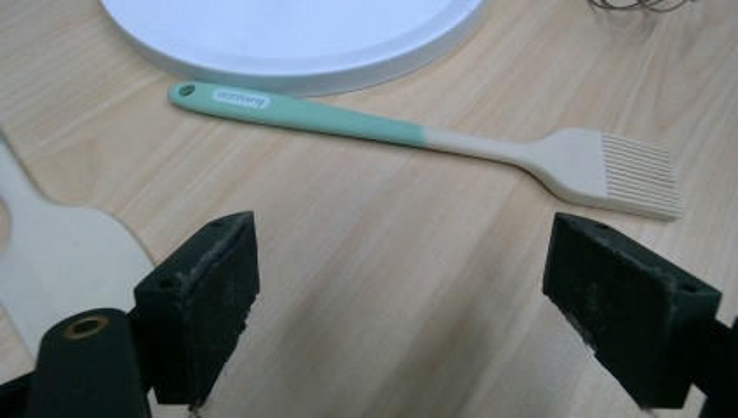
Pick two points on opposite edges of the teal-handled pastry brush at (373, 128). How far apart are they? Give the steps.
Real size ≈ 20.5 cm
Edge pixels: (167, 91), (676, 184)
Size in the image = sqrt((676 - 167)^2 + (184 - 91)^2) = 517 px
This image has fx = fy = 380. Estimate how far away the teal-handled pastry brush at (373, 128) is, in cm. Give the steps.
Distance = focal length * real size / size in the image = 380 * 20.5 / 517 = 15.1 cm
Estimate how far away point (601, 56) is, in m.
0.178
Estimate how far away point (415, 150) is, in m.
0.151
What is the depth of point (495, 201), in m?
0.142
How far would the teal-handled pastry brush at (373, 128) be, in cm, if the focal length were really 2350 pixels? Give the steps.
Distance = focal length * real size / size in the image = 2350 * 20.5 / 517 = 93.2 cm
